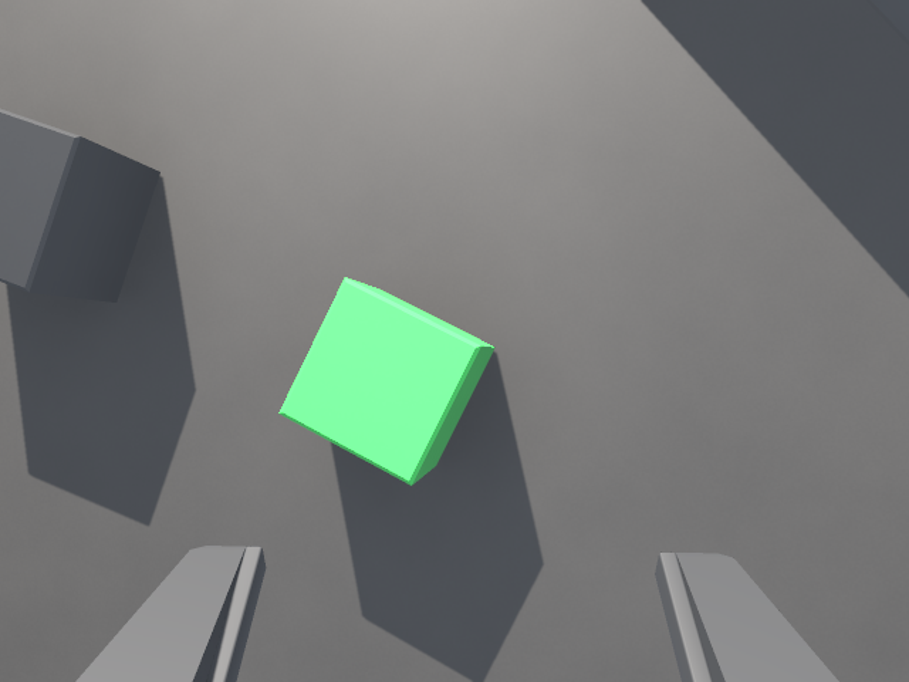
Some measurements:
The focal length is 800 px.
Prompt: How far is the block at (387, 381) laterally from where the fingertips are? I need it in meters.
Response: left: 0.017 m

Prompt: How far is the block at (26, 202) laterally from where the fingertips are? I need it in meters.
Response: left: 0.112 m

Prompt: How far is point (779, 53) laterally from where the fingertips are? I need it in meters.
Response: right: 0.085 m

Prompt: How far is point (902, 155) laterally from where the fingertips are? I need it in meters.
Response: right: 0.116 m

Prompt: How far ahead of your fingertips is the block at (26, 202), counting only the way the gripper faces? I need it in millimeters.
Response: about 117 mm

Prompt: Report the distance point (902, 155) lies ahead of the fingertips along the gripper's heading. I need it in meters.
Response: about 0.135 m

